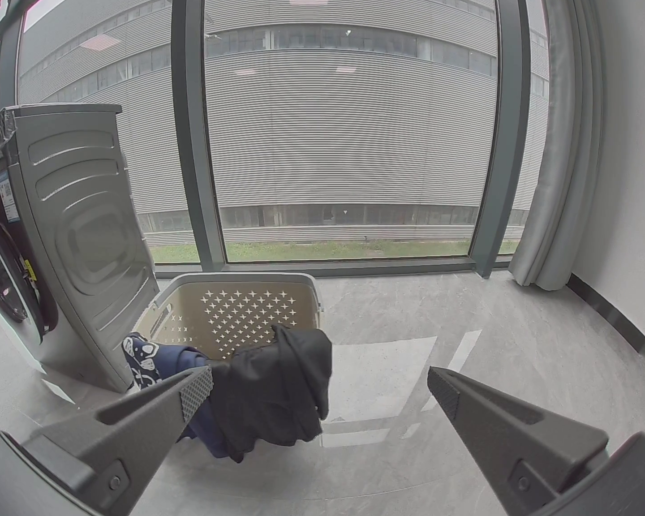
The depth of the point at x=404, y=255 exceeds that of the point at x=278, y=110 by 39.6 centimeters.
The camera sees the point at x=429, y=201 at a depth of 114.4 centimeters.
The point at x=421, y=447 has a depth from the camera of 47.9 centimeters.
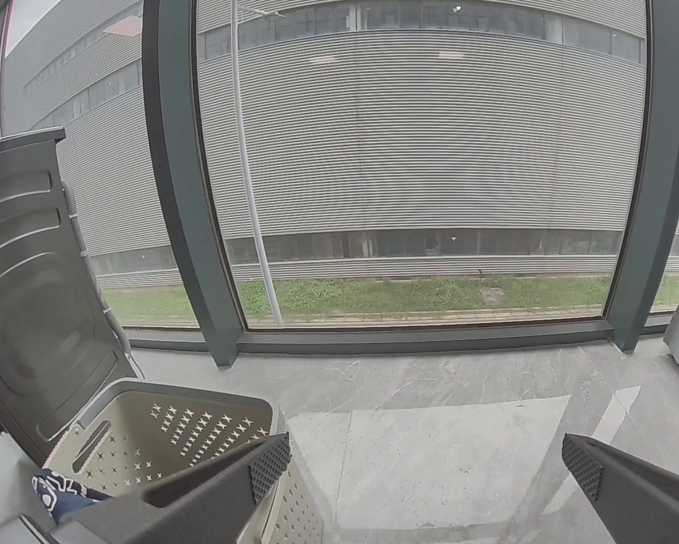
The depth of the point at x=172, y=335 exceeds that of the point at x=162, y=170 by 42.3 centimeters.
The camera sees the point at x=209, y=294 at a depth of 96.8 centimeters.
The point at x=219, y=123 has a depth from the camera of 87.8 centimeters.
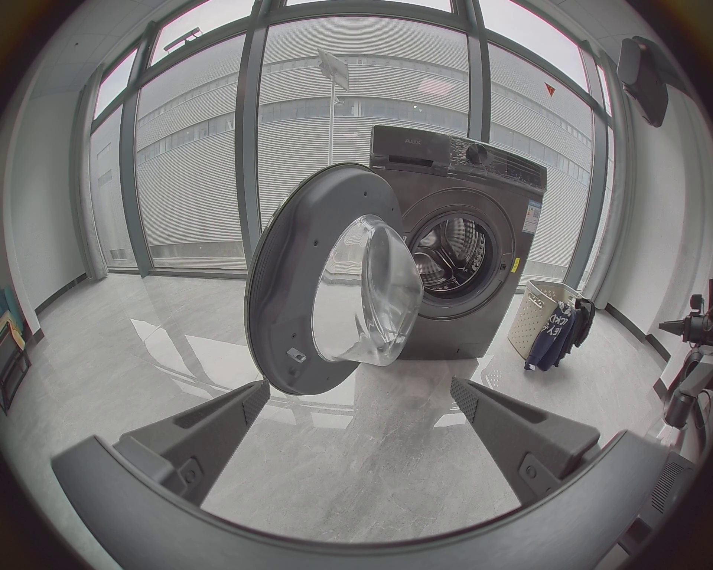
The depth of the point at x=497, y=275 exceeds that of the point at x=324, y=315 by 32.3 centimeters.
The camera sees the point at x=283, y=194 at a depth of 119.9 centimeters.
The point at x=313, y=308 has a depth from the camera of 26.3 centimeters.
